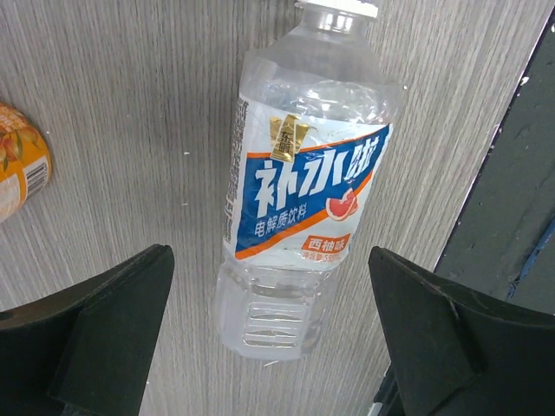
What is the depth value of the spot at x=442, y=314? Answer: 8.6cm, roughly.
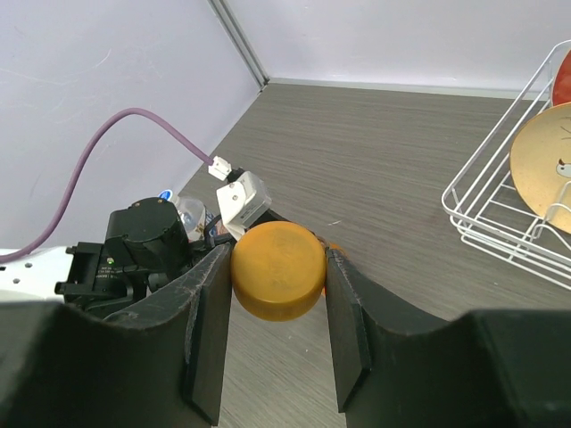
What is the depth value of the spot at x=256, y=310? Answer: 13.3cm, roughly.
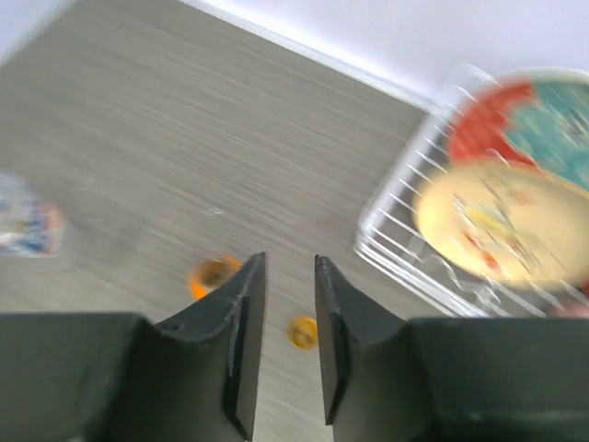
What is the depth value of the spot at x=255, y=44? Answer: 62.7cm, roughly.
